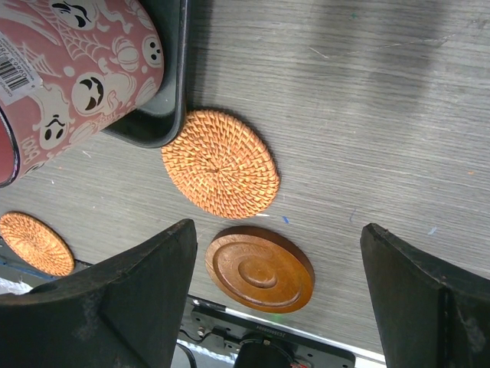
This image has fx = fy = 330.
Distance from the claw tips to the woven coaster at (220, 166) is estimated at 0.126 meters.
The pink cup lies ahead of the gripper tips, along the gripper axis, by 0.059 meters.
Compared with the jaws, the black tray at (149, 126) is off to the left.
The left-right offset of the pink cup with respect to the end effector is 0.099 meters left.
In this image, the depth of the black tray is roughly 0.252 meters.
